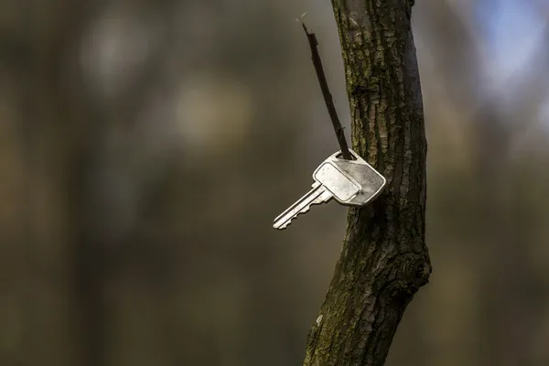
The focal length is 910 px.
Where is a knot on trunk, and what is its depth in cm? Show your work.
Location: (406, 278)
Edge pixels: (387, 301), (424, 257)
Apparent size = √((424 - 387)² + (301 - 257)²) = 57 px
Physical size ≈ 2.7 cm
Distance = focal length · physical size / apparent size = 910 · 2.7 / 57 = 43.1 cm
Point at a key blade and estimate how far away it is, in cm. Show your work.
Location: (302, 205)
Edge pixels: (273, 227), (325, 188)
Apparent size = √((325 - 273)² + (227 - 188)²) = 65 px
Physical size ≈ 2.9 cm
Distance = focal length · physical size / apparent size = 910 · 2.9 / 65 = 40.6 cm
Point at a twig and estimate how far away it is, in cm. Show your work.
Location: (327, 91)
Edge pixels: (303, 14), (347, 158)
Apparent size = √((347 - 303)² + (158 - 14)²) = 151 px
Physical size ≈ 6.5 cm
Distance = focal length · physical size / apparent size = 910 · 6.5 / 151 = 39.2 cm
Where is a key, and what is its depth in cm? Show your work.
Location: (337, 187)
Edge pixels: (274, 219), (374, 169)
Apparent size = √((374 - 274)² + (219 - 169)²) = 112 px
Physical size ≈ 5.0 cm
Distance = focal length · physical size / apparent size = 910 · 5.0 / 112 = 40.6 cm
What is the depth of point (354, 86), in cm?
42.7
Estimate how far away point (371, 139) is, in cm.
42.6
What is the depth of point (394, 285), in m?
0.423
